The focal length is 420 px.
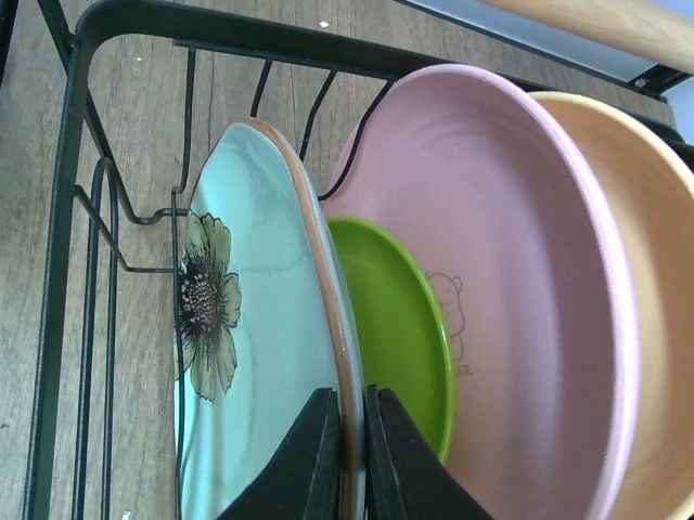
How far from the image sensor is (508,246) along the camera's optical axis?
15.4 centimetres

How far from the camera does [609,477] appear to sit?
116 millimetres

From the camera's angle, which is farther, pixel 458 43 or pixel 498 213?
pixel 458 43

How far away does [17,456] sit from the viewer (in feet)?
0.693

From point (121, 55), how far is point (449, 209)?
9.69 inches

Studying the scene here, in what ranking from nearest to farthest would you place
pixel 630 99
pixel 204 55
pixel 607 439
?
1. pixel 607 439
2. pixel 204 55
3. pixel 630 99

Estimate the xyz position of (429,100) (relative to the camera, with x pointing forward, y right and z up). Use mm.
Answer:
(169, 34, 64)

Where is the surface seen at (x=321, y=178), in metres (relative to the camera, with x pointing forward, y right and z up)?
(0.319, -0.018, 0.062)

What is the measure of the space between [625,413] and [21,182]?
302 millimetres

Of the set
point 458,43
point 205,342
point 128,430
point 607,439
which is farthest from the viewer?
point 458,43

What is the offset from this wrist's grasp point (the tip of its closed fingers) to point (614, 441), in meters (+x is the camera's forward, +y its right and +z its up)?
(0.019, 0.072, -0.015)

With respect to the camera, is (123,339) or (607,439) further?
(123,339)

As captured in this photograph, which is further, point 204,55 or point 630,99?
point 630,99

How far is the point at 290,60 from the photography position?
0.160 meters

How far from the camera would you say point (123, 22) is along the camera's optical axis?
0.422 ft

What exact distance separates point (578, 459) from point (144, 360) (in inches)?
8.69

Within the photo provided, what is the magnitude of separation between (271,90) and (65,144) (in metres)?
0.229

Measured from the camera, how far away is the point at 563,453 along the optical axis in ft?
0.424

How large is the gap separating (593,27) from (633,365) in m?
0.125

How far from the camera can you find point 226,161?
0.160 meters

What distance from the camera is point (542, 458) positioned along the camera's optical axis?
0.445 ft

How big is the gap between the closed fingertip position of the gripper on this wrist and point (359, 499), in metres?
0.019

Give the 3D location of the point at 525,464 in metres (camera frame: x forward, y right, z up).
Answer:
(0.141, 0.061, -0.069)

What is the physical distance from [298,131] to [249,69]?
0.058 meters

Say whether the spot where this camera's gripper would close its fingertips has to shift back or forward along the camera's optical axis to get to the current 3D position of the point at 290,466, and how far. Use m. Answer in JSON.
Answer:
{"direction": "back", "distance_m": 0.035}

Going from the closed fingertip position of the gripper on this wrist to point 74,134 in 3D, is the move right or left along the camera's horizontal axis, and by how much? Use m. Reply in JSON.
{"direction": "left", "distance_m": 0.077}

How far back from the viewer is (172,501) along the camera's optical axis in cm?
23.3
